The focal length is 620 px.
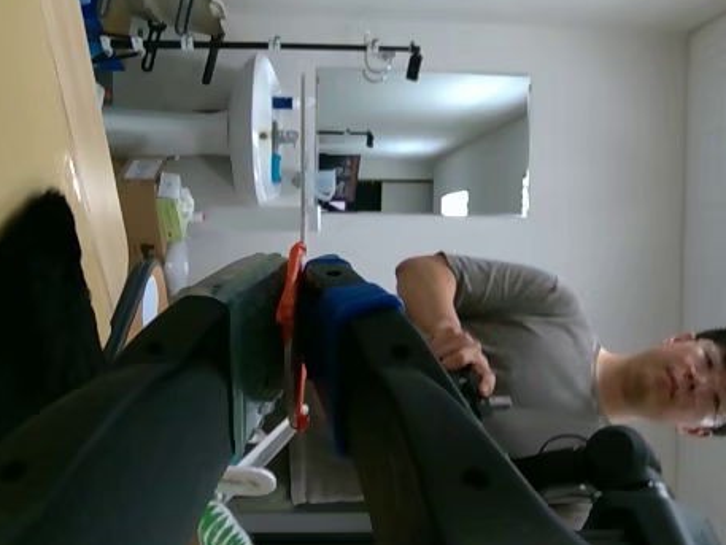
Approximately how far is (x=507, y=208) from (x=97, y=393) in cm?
265.0

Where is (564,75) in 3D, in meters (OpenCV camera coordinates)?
(0.805, -0.788, 2.463)

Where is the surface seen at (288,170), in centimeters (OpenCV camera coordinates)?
(-29.9, -40.7, 247.8)

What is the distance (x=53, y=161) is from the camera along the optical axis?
21.0cm

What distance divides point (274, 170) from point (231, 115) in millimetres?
321

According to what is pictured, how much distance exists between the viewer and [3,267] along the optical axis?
0.175m

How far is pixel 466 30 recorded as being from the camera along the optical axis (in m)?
2.440

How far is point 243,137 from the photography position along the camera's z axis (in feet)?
7.048

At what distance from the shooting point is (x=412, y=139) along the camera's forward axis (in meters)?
2.787

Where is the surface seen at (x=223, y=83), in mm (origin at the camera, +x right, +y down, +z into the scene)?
(-531, -718, 2330)

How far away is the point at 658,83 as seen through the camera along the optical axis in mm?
2471

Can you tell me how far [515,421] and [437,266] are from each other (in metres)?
0.275

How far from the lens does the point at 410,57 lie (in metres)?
1.794

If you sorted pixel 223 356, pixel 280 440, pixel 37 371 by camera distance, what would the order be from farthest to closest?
1. pixel 280 440
2. pixel 37 371
3. pixel 223 356

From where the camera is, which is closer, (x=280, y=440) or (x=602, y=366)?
(x=280, y=440)

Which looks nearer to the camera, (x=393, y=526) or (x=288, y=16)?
(x=393, y=526)

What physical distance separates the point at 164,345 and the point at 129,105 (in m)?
2.488

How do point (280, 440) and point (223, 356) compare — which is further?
point (280, 440)

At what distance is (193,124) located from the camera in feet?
7.402

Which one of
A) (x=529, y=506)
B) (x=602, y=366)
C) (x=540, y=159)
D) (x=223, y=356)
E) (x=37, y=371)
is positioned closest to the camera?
(x=529, y=506)

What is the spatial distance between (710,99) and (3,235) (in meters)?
2.664

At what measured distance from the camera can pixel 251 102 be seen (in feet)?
6.908

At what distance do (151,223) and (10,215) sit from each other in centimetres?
200.0
